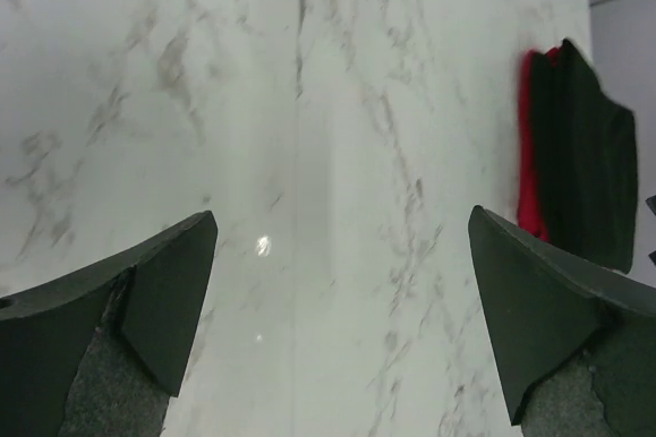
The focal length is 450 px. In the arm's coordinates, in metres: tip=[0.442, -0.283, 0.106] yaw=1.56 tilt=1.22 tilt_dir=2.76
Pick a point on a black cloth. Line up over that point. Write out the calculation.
Black cloth: at (584, 131)
Where the gripper would land: (212, 231)
Error right in the picture ≈ 0.336 m
Error up in the picture ≈ 0.101 m
Picture right, in the arm's axes = (cos(yaw), sin(yaw)) = (cos(1.56), sin(1.56)) = (0.011, 1.000)
Picture up, in the arm's axes = (-sin(yaw), cos(yaw)) = (-1.000, 0.011)
Move = error right · picture right + error up · picture up = 0.336 · (0.011, 1.000) + 0.101 · (-1.000, 0.011) = (-0.097, 0.337) m
Target = tip + move = (0.442, -0.283) + (-0.097, 0.337) = (0.345, 0.054) m
Length of the move = √((-0.097)² + 0.337²) = 0.351 m
Lined up before moving (within 0.02 m)? 0.351 ≥ 0.02, so no
